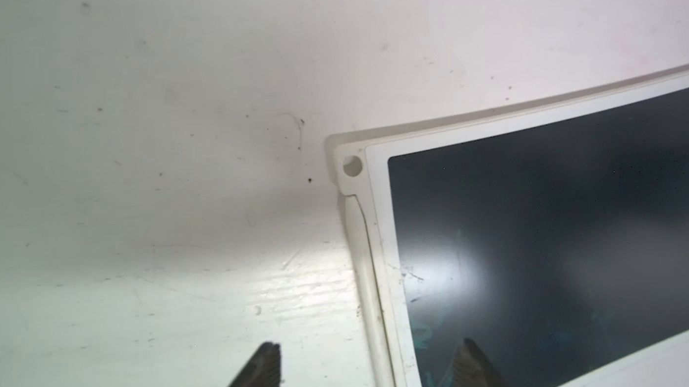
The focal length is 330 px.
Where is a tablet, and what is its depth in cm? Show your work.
Pixel: (557, 228)
Edge pixels: (545, 101), (605, 375)
Size in the image = √((605 − 545)² + (375 − 101)²) = 280 px
Real size ≈ 15.6 cm
Distance from the camera = focal length × real size / size in the image = 330 × 15.6 / 280 = 18.4 cm
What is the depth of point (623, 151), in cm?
17.2
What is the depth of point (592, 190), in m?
0.17
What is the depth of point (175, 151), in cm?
12.5
